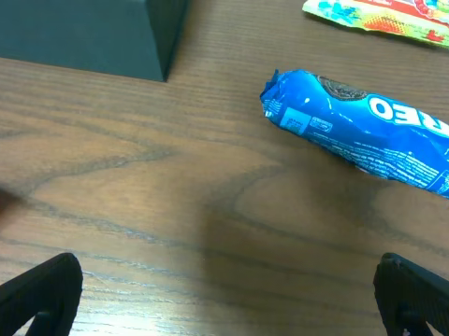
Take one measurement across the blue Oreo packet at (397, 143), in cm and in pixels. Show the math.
Real size ≈ 5.0 cm
Opposite edges: (385, 178), (410, 107)
Apparent size = √((410 - 385)² + (178 - 107)²) = 75 px
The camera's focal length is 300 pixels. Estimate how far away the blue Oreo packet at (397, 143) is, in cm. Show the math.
Depth = focal length · real size / apparent size = 300 · 5.0 / 75 = 20.0 cm
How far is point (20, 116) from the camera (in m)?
0.23
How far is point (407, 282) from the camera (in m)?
0.08
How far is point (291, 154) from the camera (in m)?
0.23
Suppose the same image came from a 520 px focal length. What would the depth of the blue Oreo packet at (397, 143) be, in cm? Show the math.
Depth = focal length · real size / apparent size = 520 · 5.0 / 75 = 34.7 cm
